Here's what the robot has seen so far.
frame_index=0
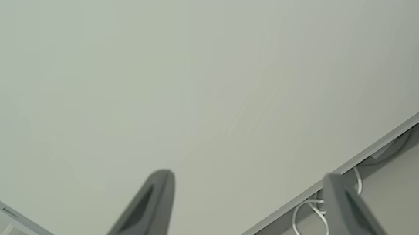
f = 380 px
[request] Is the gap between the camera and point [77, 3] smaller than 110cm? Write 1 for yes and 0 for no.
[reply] 1
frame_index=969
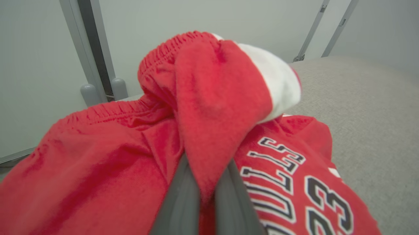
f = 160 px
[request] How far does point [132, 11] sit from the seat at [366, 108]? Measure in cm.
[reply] 52.9cm
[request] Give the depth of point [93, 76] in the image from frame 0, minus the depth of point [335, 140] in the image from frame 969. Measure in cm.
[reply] 52.4cm
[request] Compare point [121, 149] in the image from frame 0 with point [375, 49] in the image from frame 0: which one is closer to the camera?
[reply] point [375, 49] in the image from frame 0
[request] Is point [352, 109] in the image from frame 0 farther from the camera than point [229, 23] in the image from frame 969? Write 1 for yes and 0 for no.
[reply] 1
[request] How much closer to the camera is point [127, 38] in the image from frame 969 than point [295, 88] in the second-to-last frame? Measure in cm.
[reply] 27.9cm
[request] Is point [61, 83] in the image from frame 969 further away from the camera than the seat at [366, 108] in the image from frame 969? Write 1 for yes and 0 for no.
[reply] 1
